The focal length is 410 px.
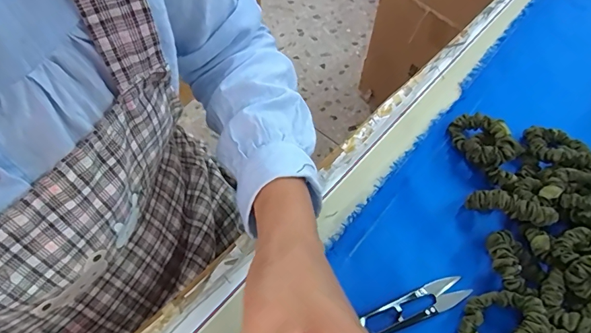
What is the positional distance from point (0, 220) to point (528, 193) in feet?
1.236

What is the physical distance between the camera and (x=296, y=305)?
8.28 inches

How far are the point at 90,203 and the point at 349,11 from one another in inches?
62.17

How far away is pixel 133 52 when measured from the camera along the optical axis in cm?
23.9

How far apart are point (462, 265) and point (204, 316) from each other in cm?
21.5

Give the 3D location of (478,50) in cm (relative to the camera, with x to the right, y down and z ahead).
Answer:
(22.2, -14.1, 49.7)

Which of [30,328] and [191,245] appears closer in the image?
[30,328]

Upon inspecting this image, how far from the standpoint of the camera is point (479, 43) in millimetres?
503

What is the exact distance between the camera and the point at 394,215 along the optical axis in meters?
0.363

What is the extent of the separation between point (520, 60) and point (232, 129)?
380 mm

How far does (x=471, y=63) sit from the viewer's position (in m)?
0.480

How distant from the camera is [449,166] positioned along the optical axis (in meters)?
0.404

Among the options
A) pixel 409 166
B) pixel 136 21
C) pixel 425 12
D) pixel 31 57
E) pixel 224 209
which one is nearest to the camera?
pixel 31 57

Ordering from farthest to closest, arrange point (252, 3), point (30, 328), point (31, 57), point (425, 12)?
point (425, 12)
point (252, 3)
point (30, 328)
point (31, 57)

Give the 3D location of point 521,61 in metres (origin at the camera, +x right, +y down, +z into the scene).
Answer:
(0.271, -0.127, 0.491)

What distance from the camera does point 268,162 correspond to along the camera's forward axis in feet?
0.899

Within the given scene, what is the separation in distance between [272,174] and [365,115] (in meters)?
1.121

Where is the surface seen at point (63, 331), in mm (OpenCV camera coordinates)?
(-189, 134, 332)

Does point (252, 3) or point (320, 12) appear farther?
point (320, 12)

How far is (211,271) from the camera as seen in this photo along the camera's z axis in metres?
0.329

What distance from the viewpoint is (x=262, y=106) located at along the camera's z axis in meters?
0.308

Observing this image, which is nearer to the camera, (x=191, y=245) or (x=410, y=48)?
(x=191, y=245)

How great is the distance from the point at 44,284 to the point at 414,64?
1.074 meters
